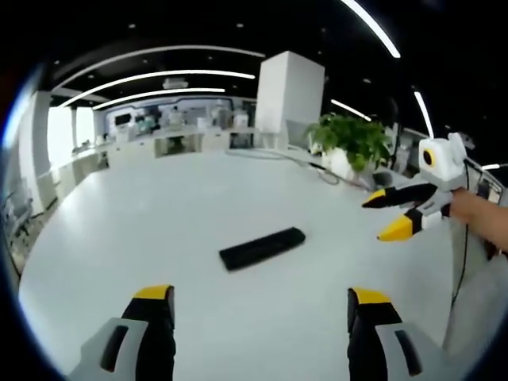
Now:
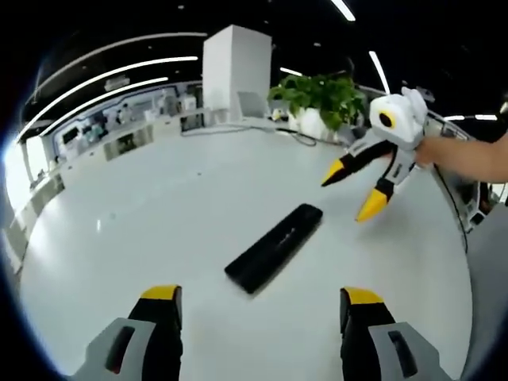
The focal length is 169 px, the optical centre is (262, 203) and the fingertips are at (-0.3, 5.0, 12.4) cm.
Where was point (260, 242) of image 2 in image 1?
[251, 242]
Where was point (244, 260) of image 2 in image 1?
[234, 250]
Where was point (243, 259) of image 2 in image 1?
[234, 249]
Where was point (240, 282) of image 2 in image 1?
[226, 261]
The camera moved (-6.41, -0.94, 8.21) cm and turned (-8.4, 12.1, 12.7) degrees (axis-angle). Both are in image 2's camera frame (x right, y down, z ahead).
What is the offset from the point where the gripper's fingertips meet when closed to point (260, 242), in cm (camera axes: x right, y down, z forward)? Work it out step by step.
Same point in image 1: (251, 242)
Lens distortion: small
Without the rotation = (251, 242) rotated by (8.4, -12.1, -12.7) degrees = (221, 223)
Disparity in x = 221 - 260 = -39 px
Pixels from centre = 221 - 262 = -41 px
Depth = (focal length * move right - pixels from centre * move ahead) / disparity = (169 * (-6.41) - (-41) * 8.21) / (-39) = (-1083.29 - (-336.61)) / (-39) = -746.68 / (-39) = 19.1 cm
Right of the camera = (x - centre x) * depth / focal length = (260 - 262) * 19.1 / 169 = -0.2 cm
Down from the camera = (y - centre y) * depth / focal length = (242 - 203) * 19.1 / 169 = 4.4 cm
Offset = (right, down, depth) - fingertips = (-0.2, 4.4, 19.1) - (-0.3, 5.0, 12.4) = (0.1, -0.6, 6.7) cm
If I closed now, would that point be between the fingertips? no
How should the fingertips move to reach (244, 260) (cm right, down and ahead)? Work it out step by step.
Same point in image 1: (234, 250)
Lens distortion: small
Without the rotation = (234, 250) rotated by (8.4, -12.1, -12.7) degrees = (206, 235)
Disparity in x = 206 - 244 = -38 px
Pixels from centre = 206 - 262 = -56 px
Depth = (focal length * move right - pixels from centre * move ahead) / disparity = (169 * (-6.41) - (-56) * 8.21) / (-38) = (-1083.29 - (-459.76)) / (-38) = -623.53 / (-38) = 16.4 cm
Right of the camera ≈ -1.9 cm
Down from the camera ≈ 5.7 cm
Offset = (right, down, depth) - fingertips = (-1.9, 5.7, 16.4) - (-0.3, 5.0, 12.4) = (-1.6, 0.7, 4.0) cm
If I closed now, would that point be between the fingertips? no
